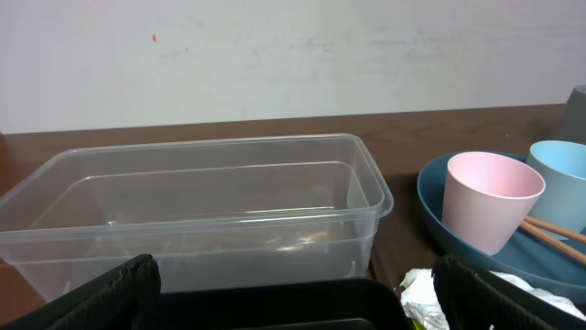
From the camera's view, if the gripper moved a little rightward, would the space between it and the pink cup @ column 495, row 187 get smaller or larger?

Smaller

Suppose the image is cut down the middle and the two halves trade places. Would the light blue cup @ column 556, row 159 then sit in the right-hand half?

No

To centre the pink cup @ column 495, row 187 by trimming the frame, which side should I trim, right or left?

Left

Would the test x > width / 2 evaluate to true for the blue plate @ column 526, row 259?

Yes

